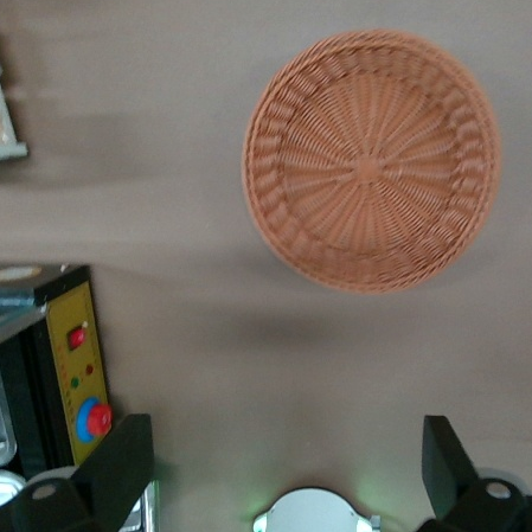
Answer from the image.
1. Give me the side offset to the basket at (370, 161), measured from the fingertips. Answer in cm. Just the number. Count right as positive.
+6.9
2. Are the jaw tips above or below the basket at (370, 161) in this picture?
below
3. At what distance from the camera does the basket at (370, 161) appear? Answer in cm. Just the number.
56.3
